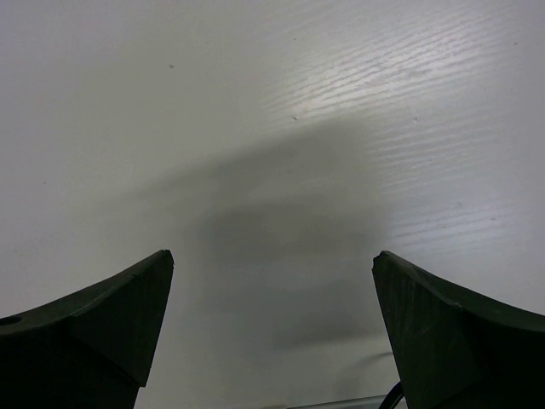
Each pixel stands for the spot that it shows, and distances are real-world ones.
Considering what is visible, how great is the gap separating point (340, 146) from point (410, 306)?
102 millimetres

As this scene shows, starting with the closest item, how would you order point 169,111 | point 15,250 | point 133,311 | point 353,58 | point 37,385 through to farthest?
point 37,385, point 133,311, point 353,58, point 169,111, point 15,250

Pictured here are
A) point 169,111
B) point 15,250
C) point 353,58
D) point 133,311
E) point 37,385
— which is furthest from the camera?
point 15,250

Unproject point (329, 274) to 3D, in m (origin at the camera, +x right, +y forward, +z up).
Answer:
(0.031, 0.203, -0.040)

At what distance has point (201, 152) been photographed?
0.648ft

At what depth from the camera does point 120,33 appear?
0.19 metres

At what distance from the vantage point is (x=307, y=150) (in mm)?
188

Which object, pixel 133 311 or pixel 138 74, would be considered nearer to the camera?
pixel 133 311

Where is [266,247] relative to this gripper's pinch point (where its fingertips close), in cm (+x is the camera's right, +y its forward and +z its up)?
(-0.5, 5.6, -0.2)

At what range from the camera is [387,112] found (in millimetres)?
177

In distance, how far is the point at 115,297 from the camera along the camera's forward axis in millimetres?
95

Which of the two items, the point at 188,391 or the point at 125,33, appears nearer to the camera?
the point at 125,33

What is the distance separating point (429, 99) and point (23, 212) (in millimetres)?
264

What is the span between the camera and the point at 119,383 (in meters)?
0.10

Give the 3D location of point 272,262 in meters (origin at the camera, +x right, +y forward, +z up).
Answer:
(-0.004, 0.207, -0.033)

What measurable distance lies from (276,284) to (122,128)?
0.439ft

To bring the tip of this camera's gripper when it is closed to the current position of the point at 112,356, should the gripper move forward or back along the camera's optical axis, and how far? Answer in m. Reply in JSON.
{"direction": "back", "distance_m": 0.055}

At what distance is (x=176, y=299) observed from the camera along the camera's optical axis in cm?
22.3

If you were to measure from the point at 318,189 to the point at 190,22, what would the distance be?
11.6 centimetres

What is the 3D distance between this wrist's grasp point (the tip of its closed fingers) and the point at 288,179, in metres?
0.06

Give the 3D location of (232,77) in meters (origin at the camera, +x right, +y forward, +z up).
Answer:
(-0.025, 0.185, 0.073)

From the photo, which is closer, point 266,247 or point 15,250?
point 266,247

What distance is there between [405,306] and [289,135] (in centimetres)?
11.1

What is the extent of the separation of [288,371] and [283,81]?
0.601 feet

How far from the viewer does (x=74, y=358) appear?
0.08m

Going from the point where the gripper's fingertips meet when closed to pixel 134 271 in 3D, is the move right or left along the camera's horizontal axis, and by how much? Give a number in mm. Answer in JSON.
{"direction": "left", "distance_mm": 47}

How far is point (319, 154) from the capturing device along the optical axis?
0.616 ft
